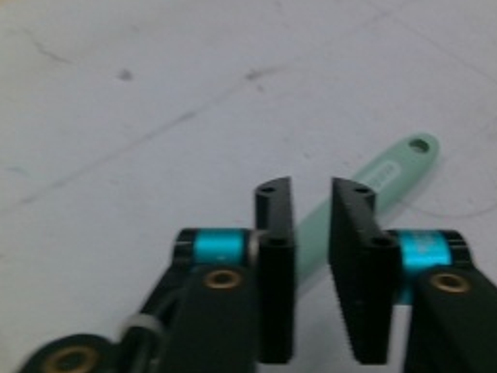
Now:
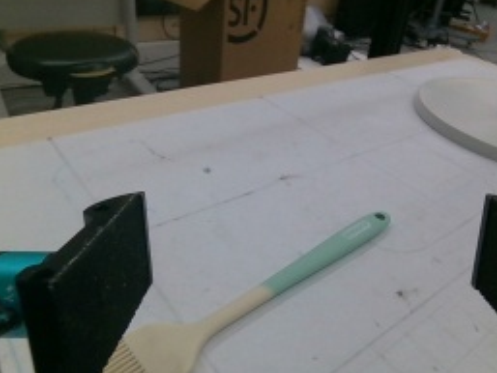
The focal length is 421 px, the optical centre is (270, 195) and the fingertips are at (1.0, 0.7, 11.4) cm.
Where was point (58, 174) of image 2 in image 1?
out of view
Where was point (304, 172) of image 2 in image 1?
[290, 61]
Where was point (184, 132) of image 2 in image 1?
[98, 4]
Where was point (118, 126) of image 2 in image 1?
out of view
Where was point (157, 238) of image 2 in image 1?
[20, 231]
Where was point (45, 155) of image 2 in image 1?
out of view
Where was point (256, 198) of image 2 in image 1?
[202, 123]
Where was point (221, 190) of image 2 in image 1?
[143, 114]
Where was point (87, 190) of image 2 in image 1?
out of view
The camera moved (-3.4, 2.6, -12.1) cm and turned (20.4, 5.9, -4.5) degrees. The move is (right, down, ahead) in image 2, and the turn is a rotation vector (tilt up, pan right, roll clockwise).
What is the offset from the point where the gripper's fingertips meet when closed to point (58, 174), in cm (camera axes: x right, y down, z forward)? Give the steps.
In image 1: out of view, so can't triangulate
Depth by eye ≈ 27.6 cm
Right of the camera = (x − centre x) × depth / focal length = (58 − 270) × 27.6 / 421 = -13.9 cm
Down from the camera = (y − centre y) × depth / focal length = (174 − 195) × 27.6 / 421 = -1.4 cm
Offset = (right, down, depth) − fingertips = (-13.9, -1.4, 27.6) − (1.0, 0.7, 11.4) = (-14.9, -2.1, 16.2) cm
Is that point where the fingertips would close? no
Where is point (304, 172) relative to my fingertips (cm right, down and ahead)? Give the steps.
In image 1: (290, 61)
Lens distortion: small
Corrected for the turn = (290, 61) rotated by (-20.4, -5.9, 4.5) degrees = (250, 215)
Shift in x = 250 − 304 = -54 px
Pixels from centre = 250 − 270 = -20 px
Depth = (focal length × move right − pixels from centre × move ahead) / shift = (421 × (-3.4) − (-20) × (-12.1)) / (-54) = (-1431.4 − 242) / (-54) = -1673.4 / (-54) = 31.0 cm
Right of the camera = (x − centre x) × depth / focal length = (304 − 270) × 31.0 / 421 = 2.5 cm
Down from the camera = (y − centre y) × depth / focal length = (172 − 195) × 31.0 / 421 = -1.7 cm
Offset = (right, down, depth) − fingertips = (2.5, -1.7, 31.0) − (1.0, 0.7, 11.4) = (1.5, -2.4, 19.6) cm
Is that point where the fingertips would close? no
